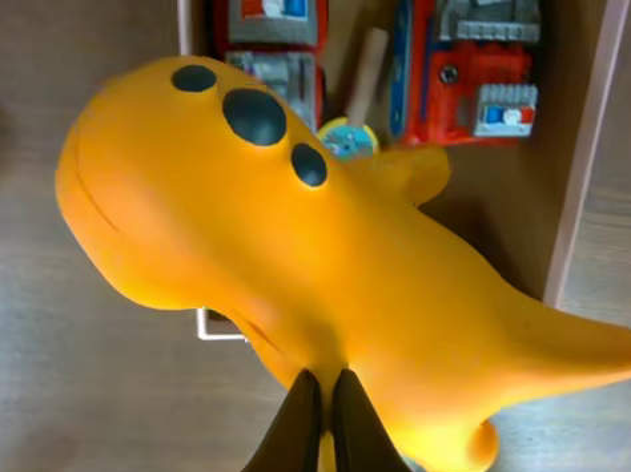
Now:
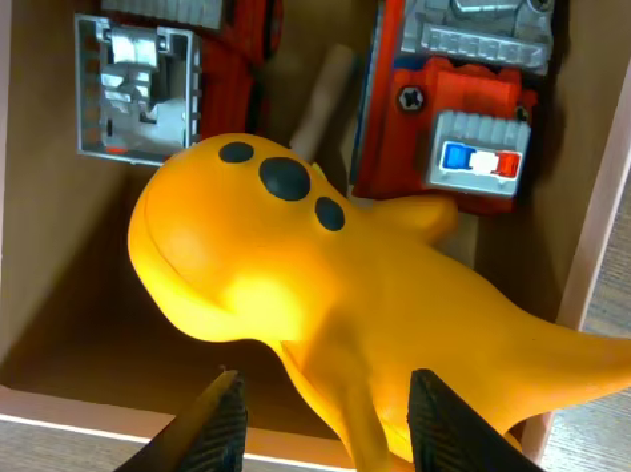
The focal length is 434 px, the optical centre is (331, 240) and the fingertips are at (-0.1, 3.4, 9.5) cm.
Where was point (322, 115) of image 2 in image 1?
[370, 85]
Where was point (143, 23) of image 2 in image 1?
[269, 49]
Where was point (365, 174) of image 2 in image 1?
[411, 129]
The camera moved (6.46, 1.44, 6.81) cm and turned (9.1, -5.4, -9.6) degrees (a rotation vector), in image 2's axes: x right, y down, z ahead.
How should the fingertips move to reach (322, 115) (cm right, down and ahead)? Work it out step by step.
Match in image 1: (370, 85)
Lens distortion: small
Corrected for the turn = (370, 85) rotated by (-9.1, 5.4, 9.6) degrees = (428, 169)
Disparity in x = 428 - 322 = 106 px
Pixels from centre = 428 - 331 = 97 px
Depth = (focal length * move right - pixels from centre * move ahead) / disparity = (434 * 6.46 - 97 * 6.81) / 106 = (2803.64 - 660.57) / 106 = 2143.07 / 106 = 20.2 cm
Right of the camera = (x - centre x) * depth / focal length = (322 - 331) * 20.2 / 434 = -0.4 cm
Down from the camera = (y - centre y) * depth / focal length = (115 - 240) * 20.2 / 434 = -5.8 cm
Offset = (right, down, depth) - fingertips = (-0.4, -5.8, 20.2) - (-0.1, 3.4, 9.5) = (-0.3, -9.2, 10.7) cm
Between the fingers? no
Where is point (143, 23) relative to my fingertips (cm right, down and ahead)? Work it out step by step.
Match in image 1: (269, 49)
Lens distortion: small
Corrected for the turn = (269, 49) rotated by (-9.1, 5.4, 9.6) degrees = (338, 123)
Disparity in x = 338 - 143 = 195 px
Pixels from centre = 338 - 331 = 7 px
Depth = (focal length * move right - pixels from centre * move ahead) / disparity = (434 * 6.46 - 7 * 6.81) / 195 = (2803.64 - 47.67) / 195 = 2755.97 / 195 = 14.1 cm
Right of the camera = (x - centre x) * depth / focal length = (143 - 331) * 14.1 / 434 = -6.1 cm
Down from the camera = (y - centre y) * depth / focal length = (23 - 240) * 14.1 / 434 = -7.0 cm
Offset = (right, down, depth) - fingertips = (-6.1, -7.0, 14.1) - (-0.1, 3.4, 9.5) = (-6.0, -10.4, 4.6) cm
Between the fingers? no
